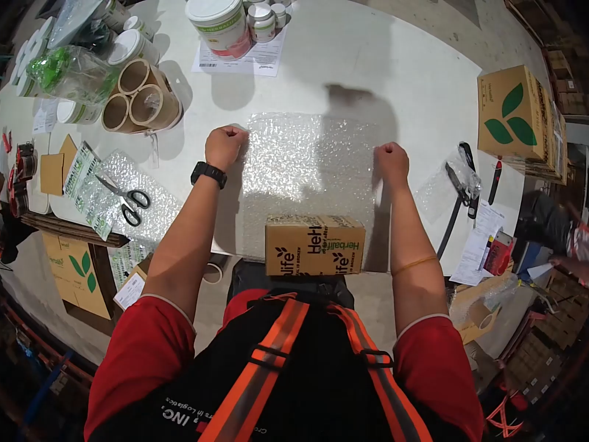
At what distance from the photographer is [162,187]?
478 mm

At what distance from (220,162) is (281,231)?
169mm

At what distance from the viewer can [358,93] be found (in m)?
0.467

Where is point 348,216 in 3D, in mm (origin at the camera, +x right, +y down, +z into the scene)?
(129, -12, 527)

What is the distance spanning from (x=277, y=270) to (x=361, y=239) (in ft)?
0.579

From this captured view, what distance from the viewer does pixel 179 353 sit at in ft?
0.655

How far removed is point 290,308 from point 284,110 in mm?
400

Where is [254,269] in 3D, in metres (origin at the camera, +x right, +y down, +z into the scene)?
(-0.104, 0.128, 0.578)

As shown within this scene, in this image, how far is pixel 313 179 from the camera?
49.6 centimetres

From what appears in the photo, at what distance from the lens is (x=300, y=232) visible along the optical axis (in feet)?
1.369

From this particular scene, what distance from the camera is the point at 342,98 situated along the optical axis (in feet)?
1.524

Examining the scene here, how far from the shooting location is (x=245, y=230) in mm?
519

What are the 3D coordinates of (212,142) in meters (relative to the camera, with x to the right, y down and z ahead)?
(-0.156, -0.150, 0.395)

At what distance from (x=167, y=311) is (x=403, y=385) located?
0.312m

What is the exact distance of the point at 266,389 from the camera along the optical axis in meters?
0.181

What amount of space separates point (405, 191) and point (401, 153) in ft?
0.327

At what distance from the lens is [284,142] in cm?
47.4

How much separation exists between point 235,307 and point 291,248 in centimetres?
19.9
